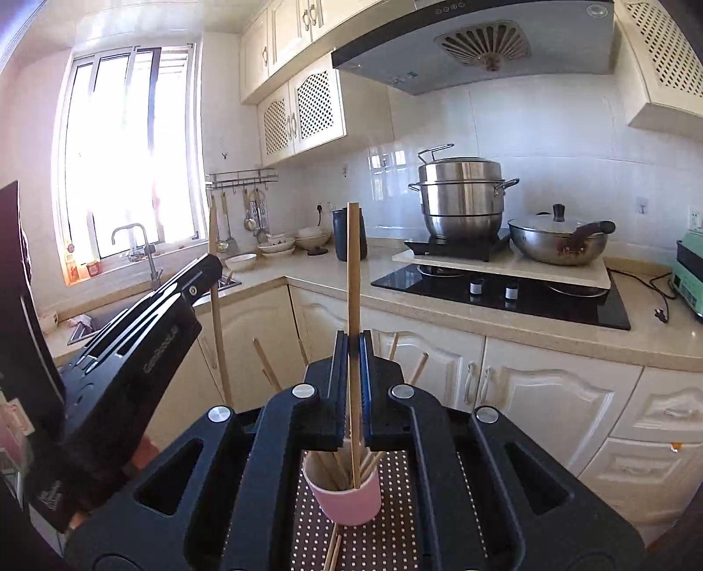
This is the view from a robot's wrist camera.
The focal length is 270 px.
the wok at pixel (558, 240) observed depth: 49.6 cm
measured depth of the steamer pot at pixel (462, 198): 70.4 cm
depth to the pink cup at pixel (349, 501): 20.3 cm
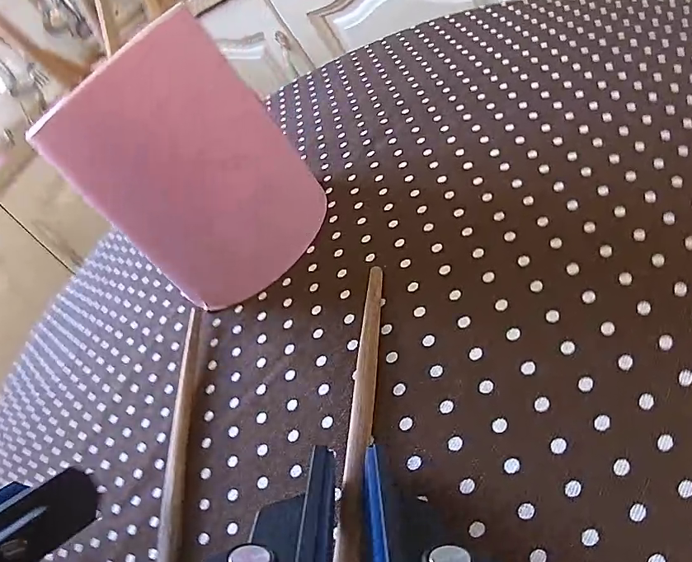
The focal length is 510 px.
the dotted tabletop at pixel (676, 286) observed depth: 11.4 cm
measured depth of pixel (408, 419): 13.2 cm
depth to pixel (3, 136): 112.8 cm
